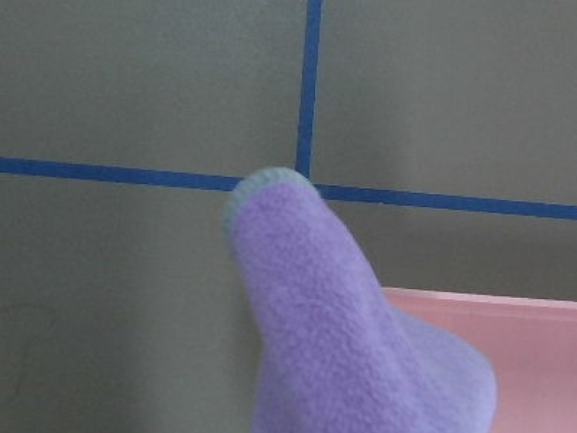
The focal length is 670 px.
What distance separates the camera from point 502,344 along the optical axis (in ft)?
1.510

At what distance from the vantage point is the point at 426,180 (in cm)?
47.4

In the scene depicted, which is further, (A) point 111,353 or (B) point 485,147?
(B) point 485,147

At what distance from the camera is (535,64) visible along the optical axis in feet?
1.609

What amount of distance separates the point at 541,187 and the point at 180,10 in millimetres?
287

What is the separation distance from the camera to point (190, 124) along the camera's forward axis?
46.7cm

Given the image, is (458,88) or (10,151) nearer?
(10,151)

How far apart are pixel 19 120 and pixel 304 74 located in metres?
0.192

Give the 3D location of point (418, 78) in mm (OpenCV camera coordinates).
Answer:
(94, -100, 482)

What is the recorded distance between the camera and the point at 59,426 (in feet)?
1.429

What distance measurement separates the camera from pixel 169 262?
45.3 cm

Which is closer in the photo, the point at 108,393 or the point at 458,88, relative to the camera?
the point at 108,393

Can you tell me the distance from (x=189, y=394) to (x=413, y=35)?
0.299 m

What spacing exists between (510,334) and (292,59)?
0.249m

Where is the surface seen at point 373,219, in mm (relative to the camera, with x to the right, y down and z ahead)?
(60, 2, 468)

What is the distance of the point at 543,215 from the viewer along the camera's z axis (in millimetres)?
477

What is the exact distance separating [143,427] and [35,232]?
146 millimetres

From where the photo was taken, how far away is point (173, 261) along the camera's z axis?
0.453 metres

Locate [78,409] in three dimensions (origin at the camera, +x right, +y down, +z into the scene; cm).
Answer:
(-13.5, 12.5, 43.7)

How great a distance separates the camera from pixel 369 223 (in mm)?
468

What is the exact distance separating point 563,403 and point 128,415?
0.301m
